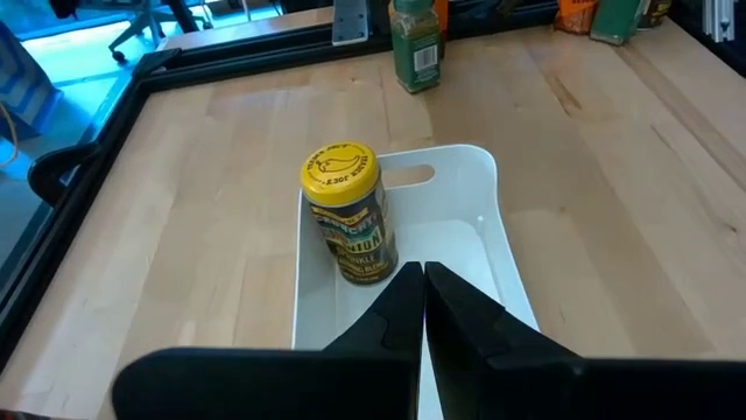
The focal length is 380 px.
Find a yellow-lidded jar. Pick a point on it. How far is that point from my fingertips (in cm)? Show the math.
Where the fingertips would meet: at (411, 279), depth ~ 11.0 cm
Yellow-lidded jar: at (340, 170), depth ~ 22.3 cm
Ahead = object depth - fingertip depth = 22.3 - 11.0 = 11.3 cm
Right of the fingertips ~ -3.1 cm
Down from the fingertips ~ -4.4 cm
Total distance = sqrt(ahead**2 + right**2 + down**2) = sqrt(11.3**2 + (-3.1)**2 + (-4.4)**2) = 12.5 cm
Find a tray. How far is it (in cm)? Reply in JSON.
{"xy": [449, 229], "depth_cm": 32.1}
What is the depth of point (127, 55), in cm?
261.0
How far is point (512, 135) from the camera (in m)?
0.385
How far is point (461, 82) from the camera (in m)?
0.453
